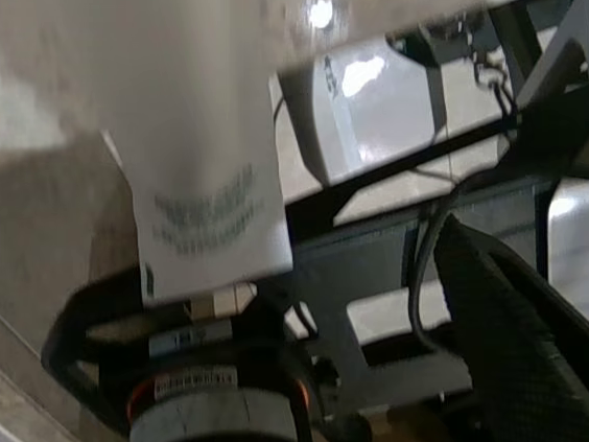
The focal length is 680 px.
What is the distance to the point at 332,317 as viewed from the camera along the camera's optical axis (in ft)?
1.029

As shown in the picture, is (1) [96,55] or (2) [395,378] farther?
(2) [395,378]

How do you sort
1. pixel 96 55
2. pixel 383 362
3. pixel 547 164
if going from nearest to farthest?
pixel 96 55 < pixel 547 164 < pixel 383 362

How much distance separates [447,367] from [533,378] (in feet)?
0.871

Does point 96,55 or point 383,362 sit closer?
point 96,55

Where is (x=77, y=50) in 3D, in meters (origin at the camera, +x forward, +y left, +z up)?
(0.123, 0.040, 0.032)

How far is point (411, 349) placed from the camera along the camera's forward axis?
1.118ft

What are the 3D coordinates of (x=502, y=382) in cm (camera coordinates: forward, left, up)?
(10.7, -3.0, -2.4)

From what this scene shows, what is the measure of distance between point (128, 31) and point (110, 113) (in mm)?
19

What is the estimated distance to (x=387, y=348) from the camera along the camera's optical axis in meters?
0.337

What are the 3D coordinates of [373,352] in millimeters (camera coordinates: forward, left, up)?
(336, -36, -63)

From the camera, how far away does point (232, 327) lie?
0.956ft

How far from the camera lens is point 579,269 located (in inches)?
12.21

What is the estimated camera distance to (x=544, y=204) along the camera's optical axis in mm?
282

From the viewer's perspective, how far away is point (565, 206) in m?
0.282

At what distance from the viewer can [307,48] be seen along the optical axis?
0.134 meters

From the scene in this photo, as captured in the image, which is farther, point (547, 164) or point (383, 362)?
point (383, 362)

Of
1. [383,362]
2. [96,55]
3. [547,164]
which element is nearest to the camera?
[96,55]

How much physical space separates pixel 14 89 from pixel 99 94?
1.7 cm

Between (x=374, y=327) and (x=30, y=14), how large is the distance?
0.784ft

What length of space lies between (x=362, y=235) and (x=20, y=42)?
184 millimetres

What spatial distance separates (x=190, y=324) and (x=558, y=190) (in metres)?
0.152

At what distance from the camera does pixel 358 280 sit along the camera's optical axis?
30.1cm
